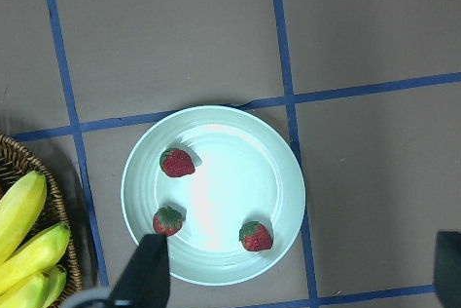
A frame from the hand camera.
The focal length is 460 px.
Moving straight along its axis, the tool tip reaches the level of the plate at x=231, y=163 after 33 centimetres.
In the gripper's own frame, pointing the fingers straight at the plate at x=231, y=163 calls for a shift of 6 centimetres to the left and 6 centimetres down.
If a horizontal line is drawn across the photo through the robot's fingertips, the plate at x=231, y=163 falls above it.
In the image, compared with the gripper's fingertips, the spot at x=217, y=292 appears lower.
